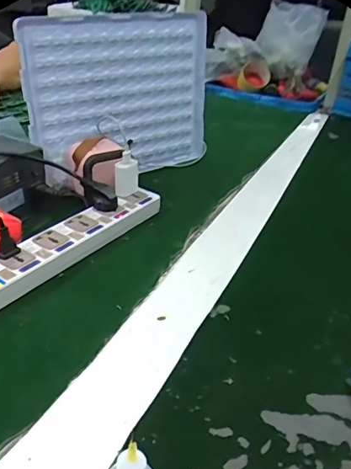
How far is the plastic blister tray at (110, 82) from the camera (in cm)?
79.0
